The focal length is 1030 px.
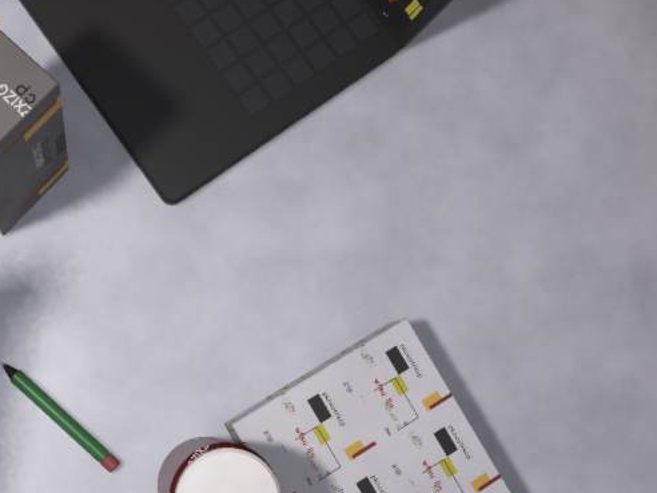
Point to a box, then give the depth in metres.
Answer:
(385, 466), 0.651 metres

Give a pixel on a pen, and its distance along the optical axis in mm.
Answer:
(62,418), 645 mm

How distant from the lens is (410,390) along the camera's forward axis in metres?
0.66

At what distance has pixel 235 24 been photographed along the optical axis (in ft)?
2.31

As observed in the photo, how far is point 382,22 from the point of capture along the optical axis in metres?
0.73

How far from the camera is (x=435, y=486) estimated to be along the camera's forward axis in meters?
0.66

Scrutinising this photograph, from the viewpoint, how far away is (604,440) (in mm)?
733

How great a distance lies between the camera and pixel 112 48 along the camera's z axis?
2.248 ft

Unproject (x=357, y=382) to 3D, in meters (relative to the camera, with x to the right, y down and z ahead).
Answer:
(0.018, 0.086, 0.655)

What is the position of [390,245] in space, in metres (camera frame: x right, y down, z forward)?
(0.042, -0.001, 0.720)

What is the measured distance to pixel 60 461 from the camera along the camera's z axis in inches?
25.58

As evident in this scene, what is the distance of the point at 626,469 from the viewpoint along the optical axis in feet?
2.40
